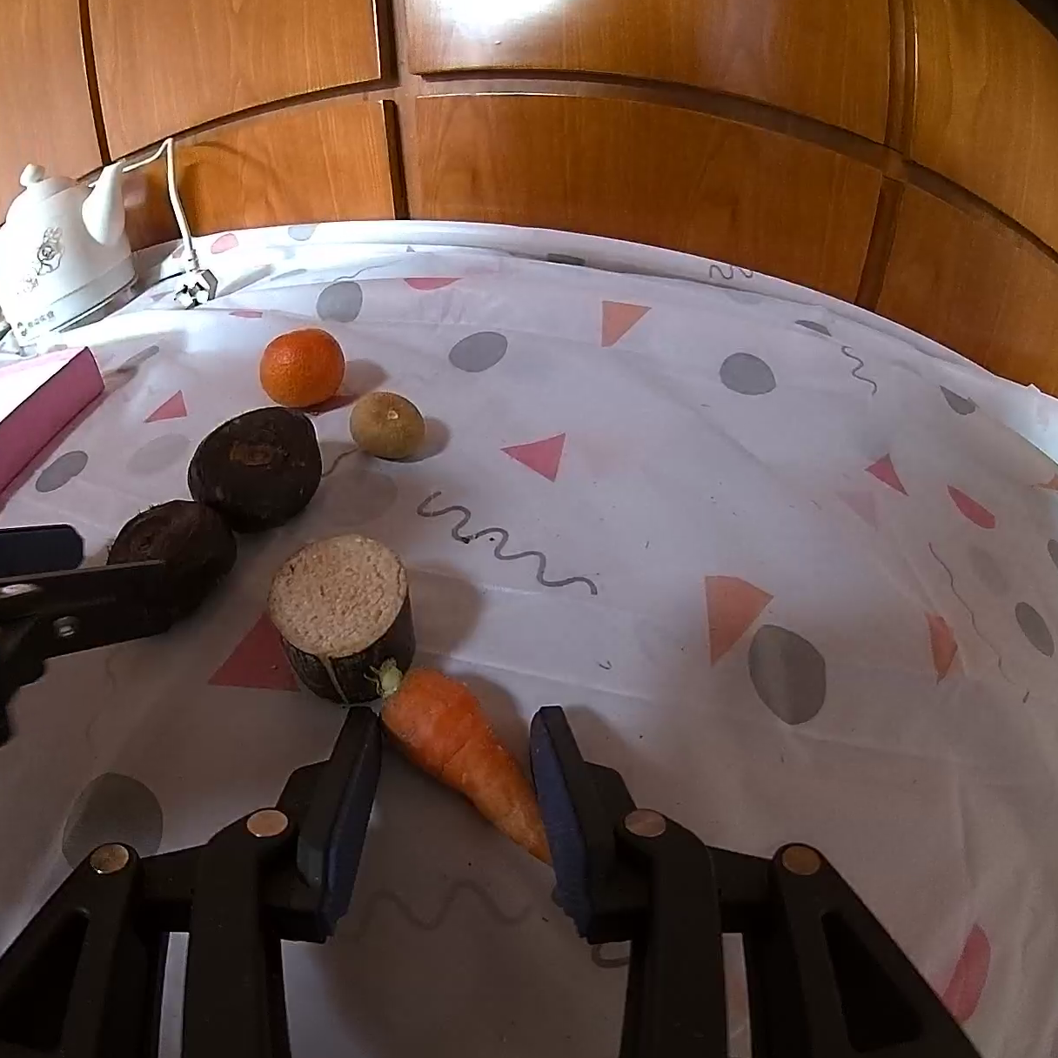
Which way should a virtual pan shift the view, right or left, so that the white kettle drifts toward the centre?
left

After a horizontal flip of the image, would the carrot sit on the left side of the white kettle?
yes

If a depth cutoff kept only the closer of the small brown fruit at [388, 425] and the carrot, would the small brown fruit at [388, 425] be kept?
no

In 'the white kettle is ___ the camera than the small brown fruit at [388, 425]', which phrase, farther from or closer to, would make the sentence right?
farther from

